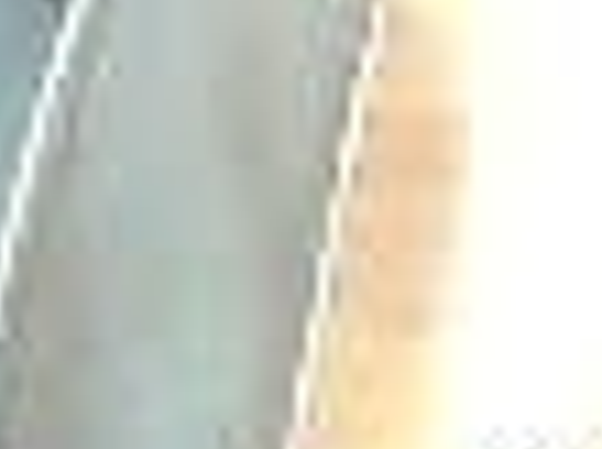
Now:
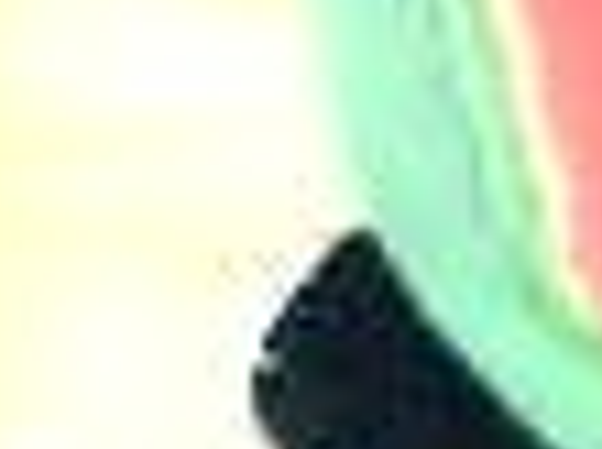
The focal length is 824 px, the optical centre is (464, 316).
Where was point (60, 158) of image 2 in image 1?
[568, 128]
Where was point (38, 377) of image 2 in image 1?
[538, 227]
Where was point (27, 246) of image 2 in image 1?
[535, 168]
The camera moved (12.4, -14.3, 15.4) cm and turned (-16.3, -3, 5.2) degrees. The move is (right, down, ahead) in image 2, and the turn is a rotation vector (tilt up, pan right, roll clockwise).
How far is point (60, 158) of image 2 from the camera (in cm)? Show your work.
Same point in image 1: (568, 128)
Lens distortion: too large to triangulate
Depth by eye ≈ 14.4 cm
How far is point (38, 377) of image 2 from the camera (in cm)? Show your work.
Same point in image 1: (538, 227)
Lens distortion: too large to triangulate
Depth by eye ≈ 15.3 cm
